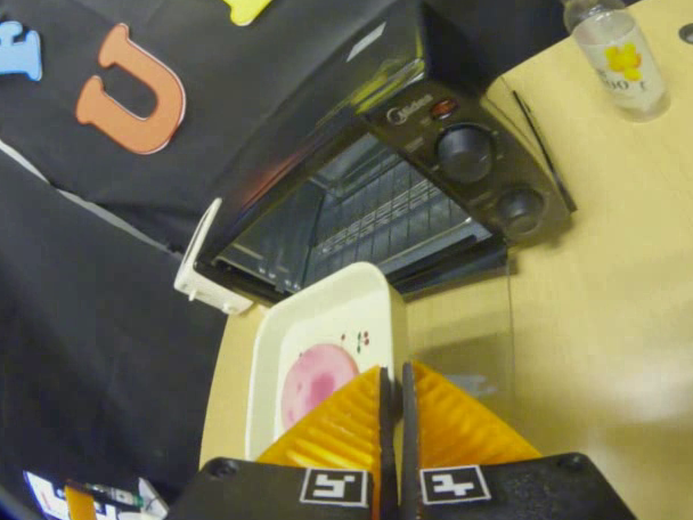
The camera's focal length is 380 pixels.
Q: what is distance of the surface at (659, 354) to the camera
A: 16.3 centimeters
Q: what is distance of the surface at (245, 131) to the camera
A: 68.6 centimeters
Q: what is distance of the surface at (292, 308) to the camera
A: 24.6 centimeters
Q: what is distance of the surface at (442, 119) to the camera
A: 19.0 centimeters
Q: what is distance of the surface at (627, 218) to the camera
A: 22.1 centimeters
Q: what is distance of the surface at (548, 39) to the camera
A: 43.8 centimeters
